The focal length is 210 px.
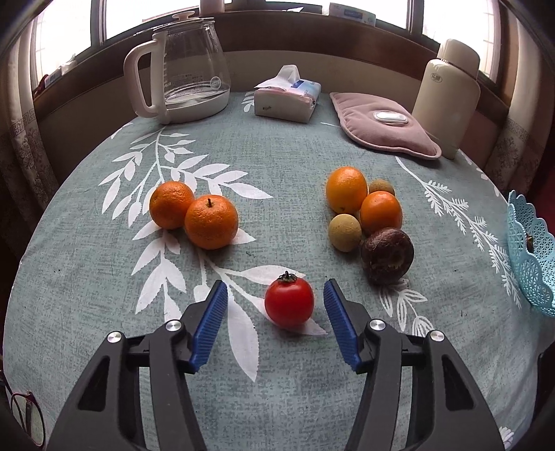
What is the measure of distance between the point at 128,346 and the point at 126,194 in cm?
17.8

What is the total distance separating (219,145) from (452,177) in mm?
349

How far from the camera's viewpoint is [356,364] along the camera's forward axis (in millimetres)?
61

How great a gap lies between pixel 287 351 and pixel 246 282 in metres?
0.05

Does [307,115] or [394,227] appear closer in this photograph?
[394,227]

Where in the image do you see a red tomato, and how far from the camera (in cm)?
(289,304), 10.9 cm

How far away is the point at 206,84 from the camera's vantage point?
29.5 centimetres

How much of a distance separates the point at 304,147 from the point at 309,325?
7.79 inches

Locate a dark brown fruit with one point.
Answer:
(387,255)

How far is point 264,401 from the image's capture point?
0.09 m

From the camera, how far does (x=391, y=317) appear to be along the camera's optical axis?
122 mm

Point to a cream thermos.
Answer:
[447,97]

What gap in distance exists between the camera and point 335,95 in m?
0.37

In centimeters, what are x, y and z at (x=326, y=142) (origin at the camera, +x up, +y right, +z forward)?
(11.0, 6.5, 25.1)

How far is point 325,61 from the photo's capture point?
0.40 meters

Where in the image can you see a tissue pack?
(286, 101)

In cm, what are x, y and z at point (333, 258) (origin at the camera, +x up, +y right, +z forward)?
(-2.2, 4.3, 15.3)

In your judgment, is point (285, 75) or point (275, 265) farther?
point (285, 75)

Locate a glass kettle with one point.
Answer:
(187, 69)

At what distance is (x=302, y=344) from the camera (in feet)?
0.37

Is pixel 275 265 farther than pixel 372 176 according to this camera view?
No

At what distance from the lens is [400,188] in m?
0.21
